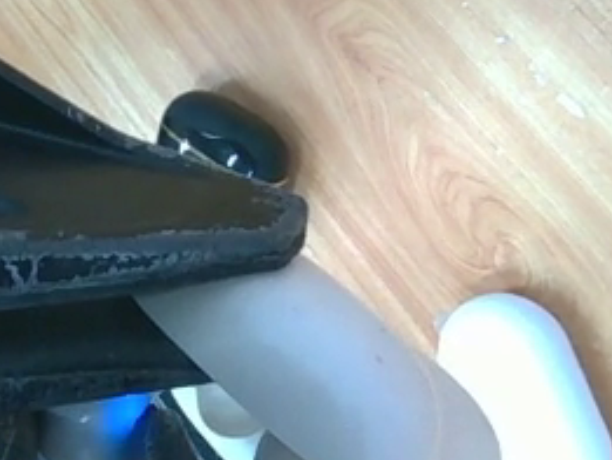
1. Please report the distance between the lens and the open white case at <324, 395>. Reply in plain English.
Looks like 4.7 inches.
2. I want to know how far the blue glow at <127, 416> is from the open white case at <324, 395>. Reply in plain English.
1.1 inches
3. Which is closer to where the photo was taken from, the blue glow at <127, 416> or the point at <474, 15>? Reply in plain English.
The blue glow at <127, 416>.
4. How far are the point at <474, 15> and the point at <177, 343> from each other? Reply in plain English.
About 7.8 inches, straight-line.
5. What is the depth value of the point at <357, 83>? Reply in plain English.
Looks like 13.1 inches.
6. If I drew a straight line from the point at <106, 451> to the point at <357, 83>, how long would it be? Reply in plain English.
About 8.6 inches, straight-line.
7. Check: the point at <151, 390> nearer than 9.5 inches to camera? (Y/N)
Y.
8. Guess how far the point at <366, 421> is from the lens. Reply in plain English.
Close to 4.7 inches.
